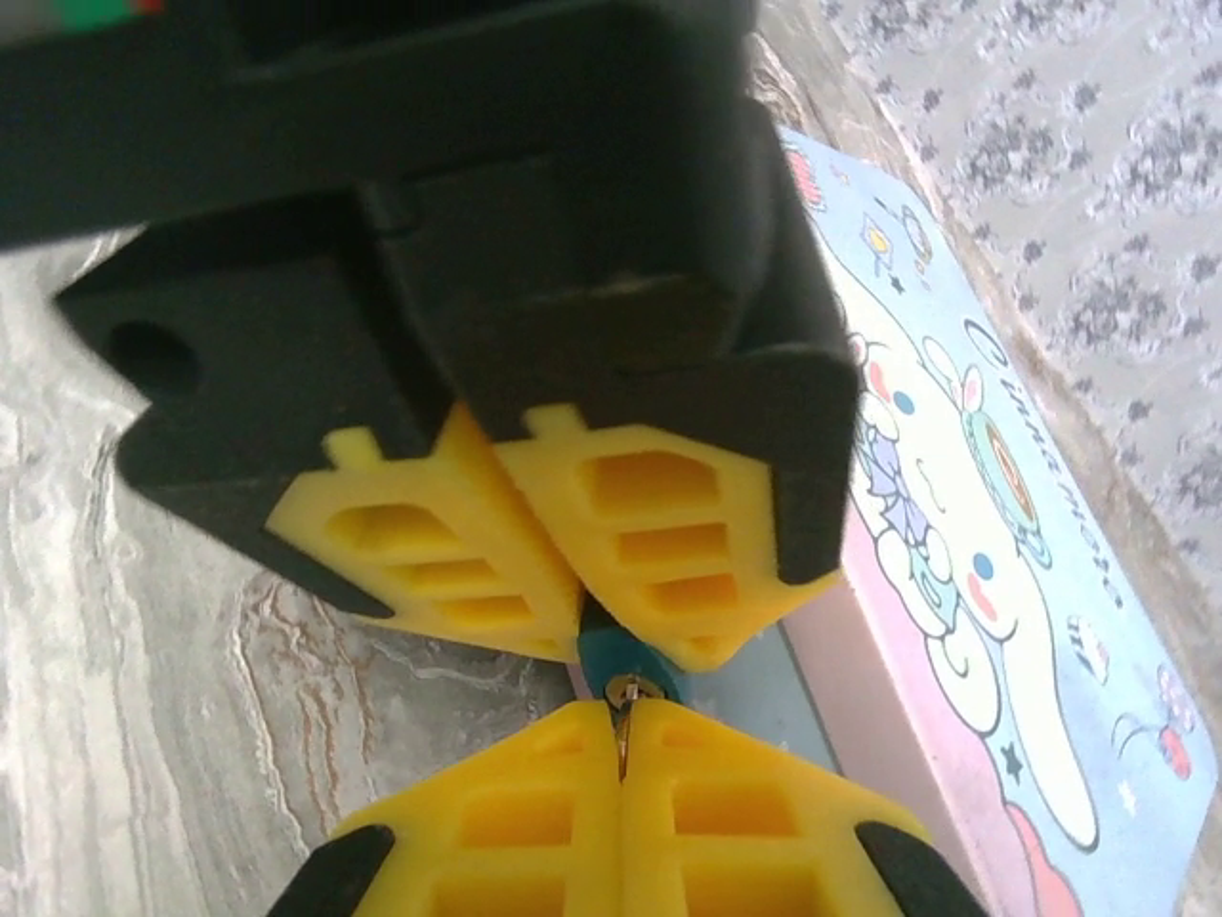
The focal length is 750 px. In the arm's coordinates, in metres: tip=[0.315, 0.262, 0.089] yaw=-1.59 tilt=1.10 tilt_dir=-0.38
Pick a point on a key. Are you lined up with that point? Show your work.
Key: pixel (629, 713)
Spot straight below the gripper: (412, 806)
Gap right in the picture ≈ -0.004 m
Gap up in the picture ≈ 0.002 m
Picture right, in the arm's axes = (cos(yaw), sin(yaw)) = (cos(-1.59), sin(-1.59)) = (-0.019, -1.000)
Picture up, in the arm's axes = (-sin(yaw), cos(yaw)) = (1.000, -0.019)
Move = gap right × picture right + gap up × picture up = -0.004 × (-0.019, -1.000) + 0.002 × (1.000, -0.019) = (0.002, 0.004) m
Target = tip + move = (0.315, 0.262) + (0.002, 0.004) = (0.317, 0.266) m
Distance to move = √(0.002² + 0.004²) = 0.004 m
Lined up (within 0.02 m)? 0.004 < 0.02, so yes
